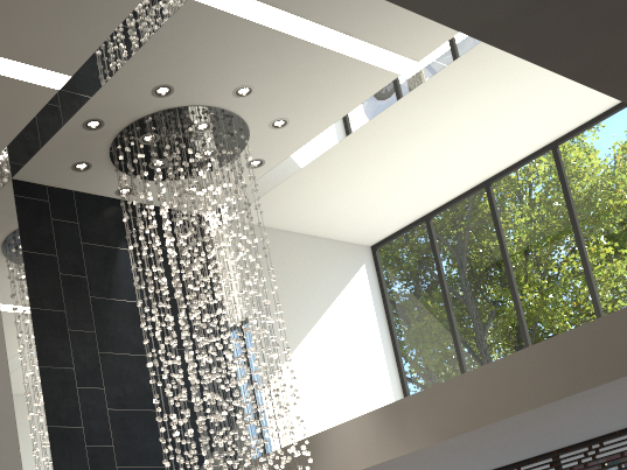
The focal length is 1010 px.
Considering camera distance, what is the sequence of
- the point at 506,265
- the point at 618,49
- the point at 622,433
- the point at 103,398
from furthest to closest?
the point at 506,265 > the point at 622,433 > the point at 103,398 > the point at 618,49

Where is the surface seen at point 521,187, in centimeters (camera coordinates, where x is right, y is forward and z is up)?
(223, 1146, 47)

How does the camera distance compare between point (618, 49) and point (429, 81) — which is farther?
point (429, 81)

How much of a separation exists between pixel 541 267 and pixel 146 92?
4748mm

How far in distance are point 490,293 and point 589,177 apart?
5.18 feet

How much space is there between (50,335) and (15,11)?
2903 mm

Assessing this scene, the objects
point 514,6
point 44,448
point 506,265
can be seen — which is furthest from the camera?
point 506,265

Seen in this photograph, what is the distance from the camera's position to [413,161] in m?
11.0

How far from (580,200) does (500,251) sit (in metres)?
1.05

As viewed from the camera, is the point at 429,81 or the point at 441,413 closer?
the point at 441,413

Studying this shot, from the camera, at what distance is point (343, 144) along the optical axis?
10.3m

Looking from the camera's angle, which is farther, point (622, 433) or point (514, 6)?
point (622, 433)

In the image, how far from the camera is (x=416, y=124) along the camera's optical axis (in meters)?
10.2

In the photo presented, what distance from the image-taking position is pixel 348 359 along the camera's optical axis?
11.7 m

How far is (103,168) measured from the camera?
9672 mm

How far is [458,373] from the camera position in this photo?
11.6 m

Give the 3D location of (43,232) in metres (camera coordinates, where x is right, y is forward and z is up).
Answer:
(-2.52, 9.44, 0.03)

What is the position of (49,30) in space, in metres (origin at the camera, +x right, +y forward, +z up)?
(-1.94, 7.70, 1.46)

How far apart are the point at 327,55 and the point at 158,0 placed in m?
1.69

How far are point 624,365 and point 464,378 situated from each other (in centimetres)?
145

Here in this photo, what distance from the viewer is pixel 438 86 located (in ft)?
31.8

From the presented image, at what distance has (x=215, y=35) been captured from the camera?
823cm

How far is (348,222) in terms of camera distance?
12032 millimetres
